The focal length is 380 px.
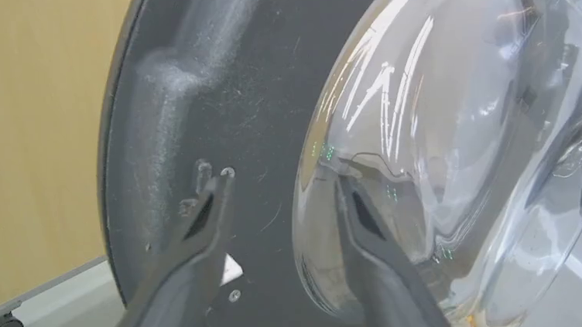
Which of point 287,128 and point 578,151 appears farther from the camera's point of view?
point 578,151

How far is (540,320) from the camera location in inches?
21.37

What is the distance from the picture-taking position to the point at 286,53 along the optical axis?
0.18 metres

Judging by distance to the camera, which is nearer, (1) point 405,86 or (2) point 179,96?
(2) point 179,96

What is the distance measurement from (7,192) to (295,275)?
60.3cm

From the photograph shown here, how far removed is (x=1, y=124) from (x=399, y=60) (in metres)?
0.64

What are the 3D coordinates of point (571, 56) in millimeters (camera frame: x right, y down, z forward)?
(182, -69, 240)

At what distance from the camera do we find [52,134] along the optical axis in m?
0.65

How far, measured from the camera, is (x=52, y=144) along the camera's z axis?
0.65 meters

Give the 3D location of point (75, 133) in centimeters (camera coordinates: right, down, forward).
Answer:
(-38.7, -5.4, 67.7)

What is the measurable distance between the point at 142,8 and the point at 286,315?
198mm

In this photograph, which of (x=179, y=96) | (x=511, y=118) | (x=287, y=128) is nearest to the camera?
(x=179, y=96)

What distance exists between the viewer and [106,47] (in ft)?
2.22

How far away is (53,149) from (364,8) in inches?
25.40

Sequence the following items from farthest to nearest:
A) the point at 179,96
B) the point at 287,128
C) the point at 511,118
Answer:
the point at 511,118, the point at 287,128, the point at 179,96

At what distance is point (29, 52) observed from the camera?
0.58 meters

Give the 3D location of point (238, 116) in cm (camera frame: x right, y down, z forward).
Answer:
(-2.4, -2.2, 17.6)

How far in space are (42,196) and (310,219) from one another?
0.64m

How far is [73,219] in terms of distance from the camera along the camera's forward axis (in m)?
0.72

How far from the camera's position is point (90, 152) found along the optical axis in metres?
0.71

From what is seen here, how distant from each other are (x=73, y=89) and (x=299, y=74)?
60.7 cm

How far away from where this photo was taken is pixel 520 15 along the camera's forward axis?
22.8cm

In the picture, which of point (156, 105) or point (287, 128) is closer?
point (156, 105)
